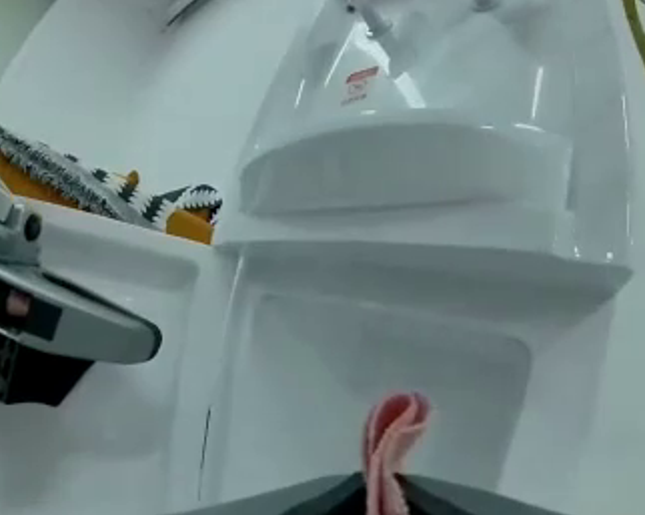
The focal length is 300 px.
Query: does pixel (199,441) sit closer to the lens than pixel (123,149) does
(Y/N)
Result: Y.
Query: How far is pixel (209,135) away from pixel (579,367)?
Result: Around 1222 millimetres.
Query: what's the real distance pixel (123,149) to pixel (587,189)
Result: About 2241 millimetres apart.
